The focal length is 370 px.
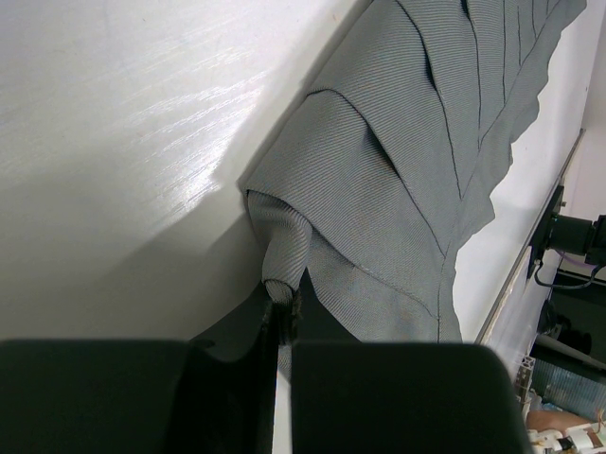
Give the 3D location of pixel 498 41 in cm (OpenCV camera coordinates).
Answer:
(11.8, -11.5, 22.3)

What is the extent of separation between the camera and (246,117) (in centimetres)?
12.2

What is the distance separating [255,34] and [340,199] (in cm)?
6.4

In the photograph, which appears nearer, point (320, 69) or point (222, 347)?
point (222, 347)

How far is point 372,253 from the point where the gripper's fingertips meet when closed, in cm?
4.4

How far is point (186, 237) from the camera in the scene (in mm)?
116

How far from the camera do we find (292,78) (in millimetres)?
132

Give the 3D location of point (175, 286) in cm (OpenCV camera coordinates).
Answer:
(-4.0, 1.8, 11.7)

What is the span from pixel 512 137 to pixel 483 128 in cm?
11.3

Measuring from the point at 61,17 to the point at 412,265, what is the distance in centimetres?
18.1

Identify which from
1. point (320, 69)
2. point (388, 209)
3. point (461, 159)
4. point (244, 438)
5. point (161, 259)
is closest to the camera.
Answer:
point (244, 438)

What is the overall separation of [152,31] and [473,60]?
176 mm

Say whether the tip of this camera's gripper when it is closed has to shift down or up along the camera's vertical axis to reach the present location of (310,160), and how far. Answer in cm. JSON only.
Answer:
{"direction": "up", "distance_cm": 4.1}

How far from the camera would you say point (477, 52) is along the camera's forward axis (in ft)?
0.669

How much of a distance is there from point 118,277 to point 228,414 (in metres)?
0.065

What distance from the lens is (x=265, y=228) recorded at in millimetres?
131

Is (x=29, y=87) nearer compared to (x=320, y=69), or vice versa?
(x=29, y=87)

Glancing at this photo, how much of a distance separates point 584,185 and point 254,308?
1.013m

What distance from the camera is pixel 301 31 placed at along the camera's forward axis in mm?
130

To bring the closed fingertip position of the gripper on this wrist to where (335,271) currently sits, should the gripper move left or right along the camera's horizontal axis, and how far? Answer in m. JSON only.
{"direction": "right", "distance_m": 0.020}

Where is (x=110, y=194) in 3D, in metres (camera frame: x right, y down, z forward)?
(-0.050, -0.009, 0.096)

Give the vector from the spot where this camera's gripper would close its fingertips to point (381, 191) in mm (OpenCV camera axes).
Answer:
(41, -34, 18)

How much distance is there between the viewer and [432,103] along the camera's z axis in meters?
0.180

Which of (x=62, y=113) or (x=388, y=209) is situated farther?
(x=388, y=209)

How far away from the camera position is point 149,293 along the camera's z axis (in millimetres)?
111

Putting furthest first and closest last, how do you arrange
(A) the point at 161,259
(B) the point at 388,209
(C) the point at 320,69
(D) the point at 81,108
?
(B) the point at 388,209 → (C) the point at 320,69 → (A) the point at 161,259 → (D) the point at 81,108

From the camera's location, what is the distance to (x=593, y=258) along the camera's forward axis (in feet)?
1.971
